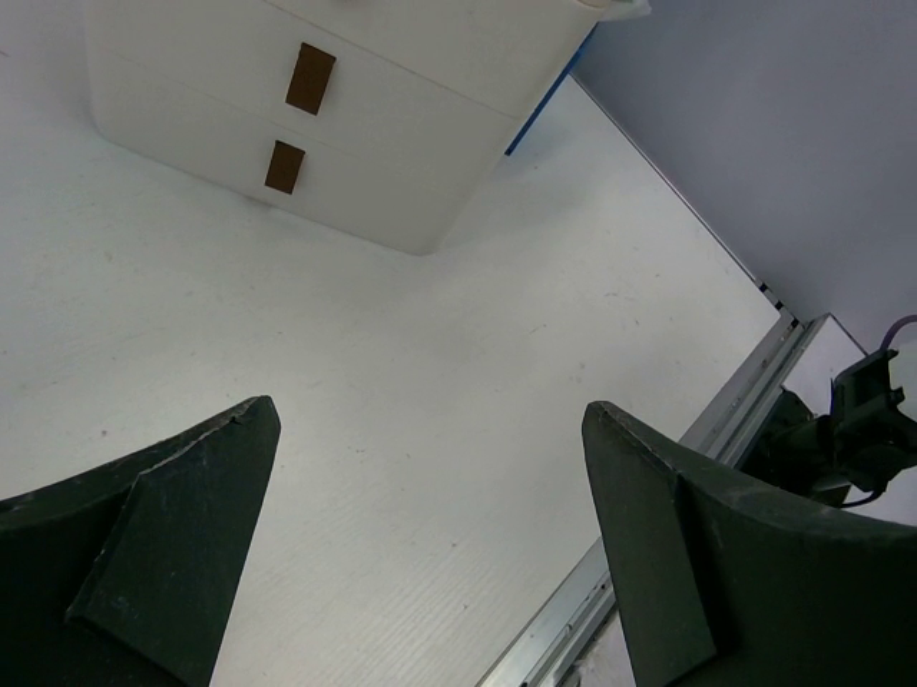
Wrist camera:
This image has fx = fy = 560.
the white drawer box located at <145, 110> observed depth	0.366 meters
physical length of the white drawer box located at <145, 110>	0.255 meters
